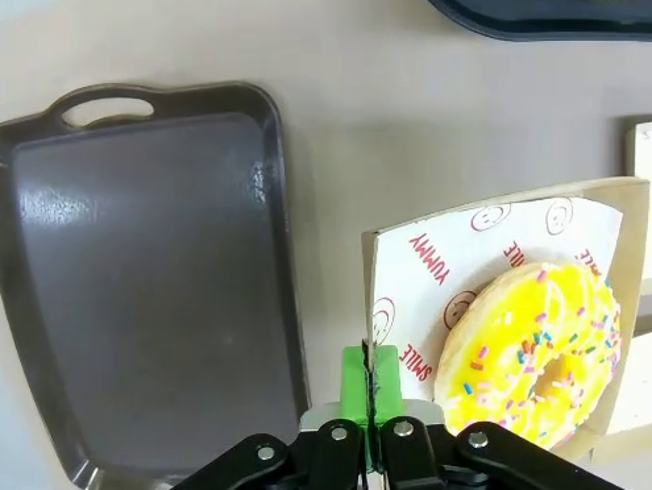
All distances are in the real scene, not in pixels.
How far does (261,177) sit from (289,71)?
0.083m

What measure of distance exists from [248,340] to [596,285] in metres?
0.293

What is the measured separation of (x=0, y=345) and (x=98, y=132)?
0.877ft

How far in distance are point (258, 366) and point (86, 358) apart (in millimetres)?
174

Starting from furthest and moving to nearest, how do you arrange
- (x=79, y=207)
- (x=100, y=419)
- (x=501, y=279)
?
(x=100, y=419), (x=79, y=207), (x=501, y=279)

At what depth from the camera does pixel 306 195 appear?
364 mm

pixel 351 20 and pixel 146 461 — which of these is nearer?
pixel 351 20

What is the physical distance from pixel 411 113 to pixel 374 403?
0.272m

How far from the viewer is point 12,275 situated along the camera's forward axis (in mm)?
383

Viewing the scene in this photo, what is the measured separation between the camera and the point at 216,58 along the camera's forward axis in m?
0.341

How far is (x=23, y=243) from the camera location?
386 millimetres

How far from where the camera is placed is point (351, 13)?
0.327 m

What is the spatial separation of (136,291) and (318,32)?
0.260 metres

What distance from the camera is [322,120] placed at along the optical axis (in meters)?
0.349

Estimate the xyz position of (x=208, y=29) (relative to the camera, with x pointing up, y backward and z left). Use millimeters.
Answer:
(165, -336, 93)

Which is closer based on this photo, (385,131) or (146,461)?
(385,131)

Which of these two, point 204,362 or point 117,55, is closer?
point 117,55

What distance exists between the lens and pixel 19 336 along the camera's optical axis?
391 mm

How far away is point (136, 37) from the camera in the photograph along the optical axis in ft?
1.113

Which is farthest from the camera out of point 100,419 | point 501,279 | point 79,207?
point 100,419

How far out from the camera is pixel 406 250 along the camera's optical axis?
0.149m

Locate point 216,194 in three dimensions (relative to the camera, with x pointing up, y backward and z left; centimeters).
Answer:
(3.9, -36.4, 8.6)

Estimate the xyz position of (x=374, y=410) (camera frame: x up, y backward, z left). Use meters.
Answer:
(-0.041, -0.114, -0.012)
